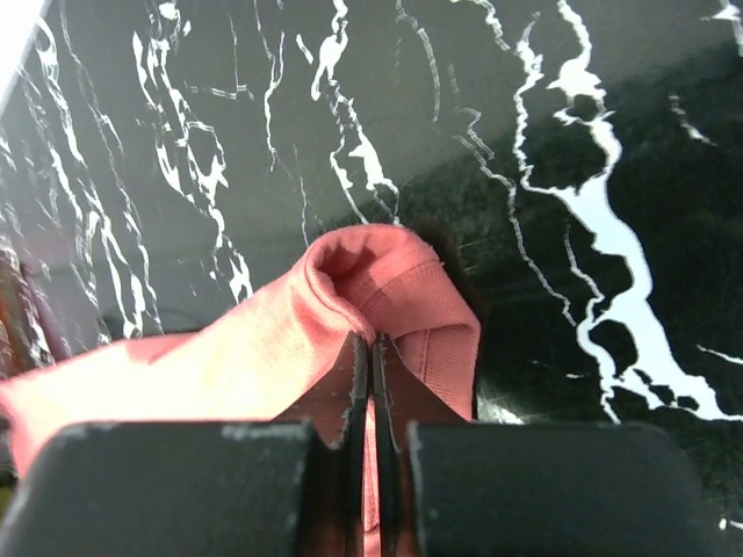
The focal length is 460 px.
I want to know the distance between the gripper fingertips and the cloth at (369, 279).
approximately 0.8 inches
